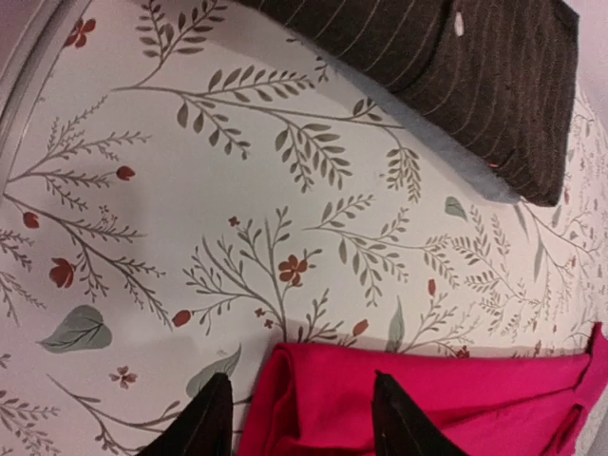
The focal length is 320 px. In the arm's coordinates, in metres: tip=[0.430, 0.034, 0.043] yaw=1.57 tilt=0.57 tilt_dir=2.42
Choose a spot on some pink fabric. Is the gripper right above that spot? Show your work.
Pink fabric: at (526, 406)
Where the gripper would land: (263, 340)
Gap right in the image ≈ 0.237 m
Gap up in the image ≈ -0.121 m
Image right, in the arm's axes = (cos(yaw), sin(yaw)) = (cos(1.57), sin(1.57)) = (0.001, 1.000)
Image up, in the arm's axes = (-sin(yaw), cos(yaw)) = (-1.000, 0.001)
Move = gap right * image right + gap up * image up = 0.237 * (0.001, 1.000) + (-0.121) * (-1.000, 0.001) = (0.121, 0.237) m
Target = tip + move = (0.430, 0.034) + (0.121, 0.237) = (0.551, 0.271) m
Distance to move = sqrt(0.121^2 + 0.237^2) = 0.266 m
Lined up (within 0.02 m)? 0.266 >= 0.02, so no
